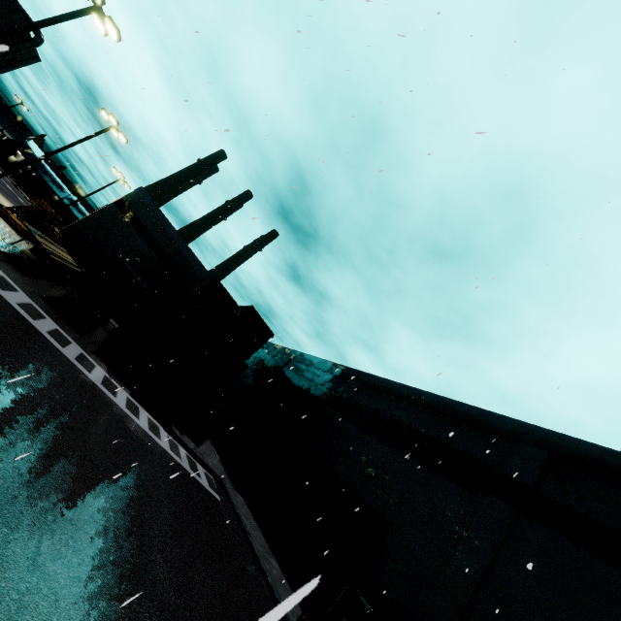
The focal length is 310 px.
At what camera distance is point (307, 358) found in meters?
28.6

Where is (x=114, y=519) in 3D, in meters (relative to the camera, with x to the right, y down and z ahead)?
(-4.12, 4.41, 6.54)

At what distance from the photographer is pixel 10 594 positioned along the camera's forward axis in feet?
12.0

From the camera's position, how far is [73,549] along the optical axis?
498 cm

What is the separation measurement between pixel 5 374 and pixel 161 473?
592cm

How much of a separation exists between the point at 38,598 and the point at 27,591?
17 cm

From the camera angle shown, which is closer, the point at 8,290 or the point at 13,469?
the point at 13,469

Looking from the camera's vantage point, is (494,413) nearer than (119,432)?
No

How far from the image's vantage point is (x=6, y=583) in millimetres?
3723

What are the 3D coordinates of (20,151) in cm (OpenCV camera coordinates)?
(-7130, -3905, 7644)

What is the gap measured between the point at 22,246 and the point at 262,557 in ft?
73.7

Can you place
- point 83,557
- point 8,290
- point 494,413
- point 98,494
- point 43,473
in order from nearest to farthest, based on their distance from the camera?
point 83,557, point 43,473, point 98,494, point 8,290, point 494,413

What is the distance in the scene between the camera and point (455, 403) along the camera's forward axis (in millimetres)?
15484

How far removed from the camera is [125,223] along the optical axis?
109ft

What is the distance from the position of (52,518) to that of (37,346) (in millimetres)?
7127

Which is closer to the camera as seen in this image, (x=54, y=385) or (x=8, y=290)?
(x=54, y=385)

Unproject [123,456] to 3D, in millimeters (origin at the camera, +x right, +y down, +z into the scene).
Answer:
(-5602, 4380, 9312)

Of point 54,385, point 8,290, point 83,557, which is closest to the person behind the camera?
point 83,557

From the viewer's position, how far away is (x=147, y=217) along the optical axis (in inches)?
1346

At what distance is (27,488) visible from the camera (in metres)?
5.14

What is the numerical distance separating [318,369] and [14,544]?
22616mm

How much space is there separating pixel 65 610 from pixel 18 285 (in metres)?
14.3

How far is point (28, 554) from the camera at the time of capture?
14.0 ft
